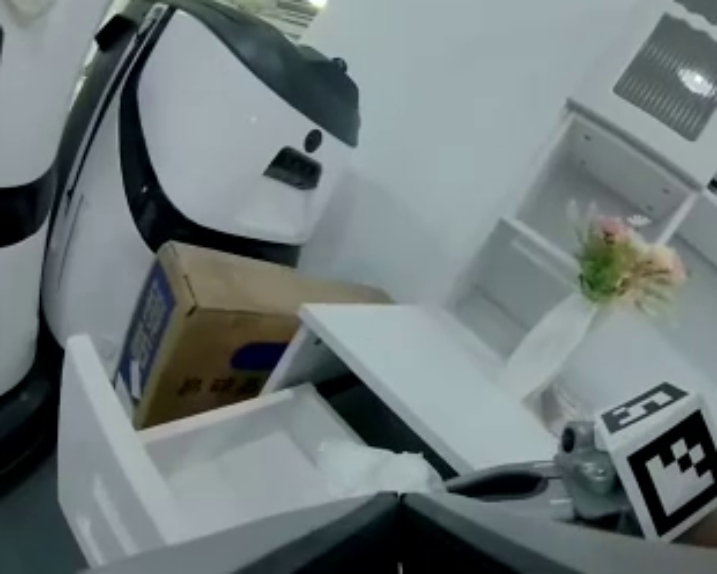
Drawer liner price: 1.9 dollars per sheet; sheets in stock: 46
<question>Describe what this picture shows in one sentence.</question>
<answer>A tilted view of a room with an open white drawer, a cardboard box, white shelving, a vase of flowers, large white and black machines, and a cube with black and white markers.</answer>
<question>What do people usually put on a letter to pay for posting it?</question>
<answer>A postage stamp</answer>
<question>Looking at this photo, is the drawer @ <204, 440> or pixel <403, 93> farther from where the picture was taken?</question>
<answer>pixel <403, 93></answer>
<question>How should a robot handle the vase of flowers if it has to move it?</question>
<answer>Grip the vase gently, keeping it upright</answer>
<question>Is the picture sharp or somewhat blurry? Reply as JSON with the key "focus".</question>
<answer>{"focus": "somewhat blurry"}</answer>
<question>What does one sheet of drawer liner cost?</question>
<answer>One sheet of drawer liner costs 1.9 dollars.</answer>
